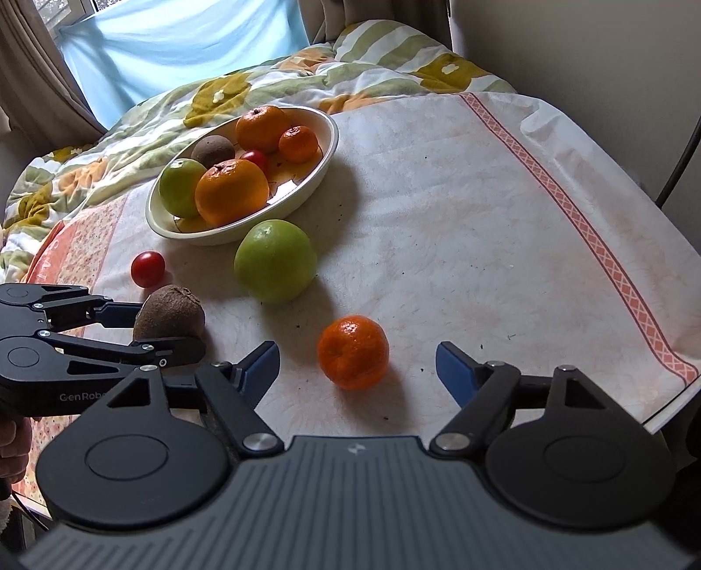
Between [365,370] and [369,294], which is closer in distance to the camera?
[365,370]

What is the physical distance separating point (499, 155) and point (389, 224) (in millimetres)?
137

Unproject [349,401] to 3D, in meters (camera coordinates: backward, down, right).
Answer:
(-0.174, 0.075, -0.003)

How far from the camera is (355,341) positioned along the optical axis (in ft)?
0.525

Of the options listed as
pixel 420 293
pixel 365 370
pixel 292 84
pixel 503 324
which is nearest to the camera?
pixel 365 370

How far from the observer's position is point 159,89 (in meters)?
1.205

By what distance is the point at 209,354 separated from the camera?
0.672 ft

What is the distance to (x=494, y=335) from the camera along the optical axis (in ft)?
0.595

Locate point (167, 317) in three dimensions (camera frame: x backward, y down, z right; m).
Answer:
(-0.183, 0.031, -0.120)

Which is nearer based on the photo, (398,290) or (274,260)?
(274,260)

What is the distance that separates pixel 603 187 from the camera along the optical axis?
0.199 m

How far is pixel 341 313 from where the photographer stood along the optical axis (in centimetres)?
20.9

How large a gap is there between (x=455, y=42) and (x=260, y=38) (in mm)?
879

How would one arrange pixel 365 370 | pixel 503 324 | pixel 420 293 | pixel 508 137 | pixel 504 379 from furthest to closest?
pixel 508 137 → pixel 420 293 → pixel 503 324 → pixel 365 370 → pixel 504 379

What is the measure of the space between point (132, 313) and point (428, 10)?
1485 mm

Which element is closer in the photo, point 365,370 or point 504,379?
point 504,379

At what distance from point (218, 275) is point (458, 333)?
18.4cm

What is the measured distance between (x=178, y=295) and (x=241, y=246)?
56mm

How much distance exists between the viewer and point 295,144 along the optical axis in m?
0.285

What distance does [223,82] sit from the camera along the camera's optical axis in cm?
88.1

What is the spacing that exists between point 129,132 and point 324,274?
4.192 ft

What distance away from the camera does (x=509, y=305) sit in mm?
190

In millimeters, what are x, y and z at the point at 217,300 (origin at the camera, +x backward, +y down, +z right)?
(-232, 24, -103)
